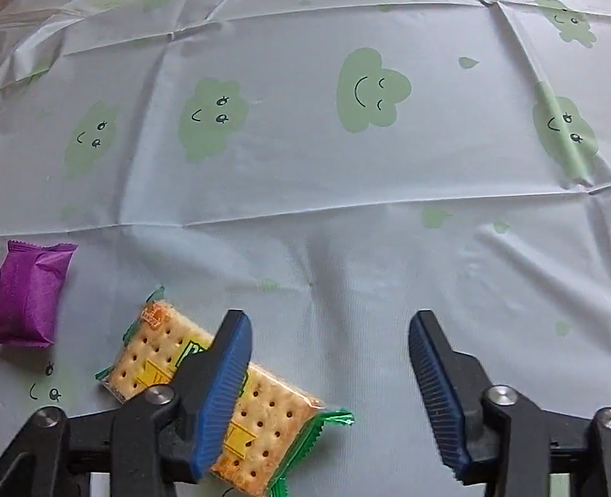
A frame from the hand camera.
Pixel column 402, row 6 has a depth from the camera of 244 mm.
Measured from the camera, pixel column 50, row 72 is 267 mm away.
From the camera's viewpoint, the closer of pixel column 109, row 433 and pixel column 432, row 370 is pixel column 109, row 433.
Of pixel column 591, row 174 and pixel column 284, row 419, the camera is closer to pixel column 284, row 419.
